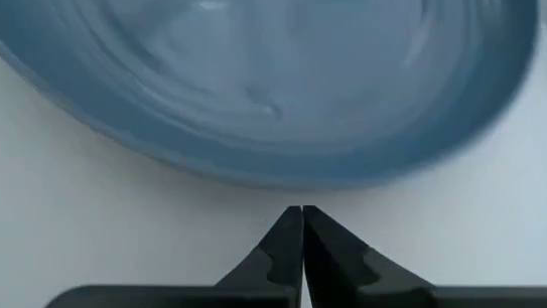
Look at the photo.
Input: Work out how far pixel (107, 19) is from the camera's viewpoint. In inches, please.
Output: 5.1
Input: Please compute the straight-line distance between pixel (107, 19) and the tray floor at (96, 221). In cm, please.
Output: 7.9
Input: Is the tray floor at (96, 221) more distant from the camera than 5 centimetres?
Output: Yes
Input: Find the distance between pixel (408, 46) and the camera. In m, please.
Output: 0.162
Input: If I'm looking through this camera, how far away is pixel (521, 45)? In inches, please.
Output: 6.5
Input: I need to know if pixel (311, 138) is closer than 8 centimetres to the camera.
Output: No
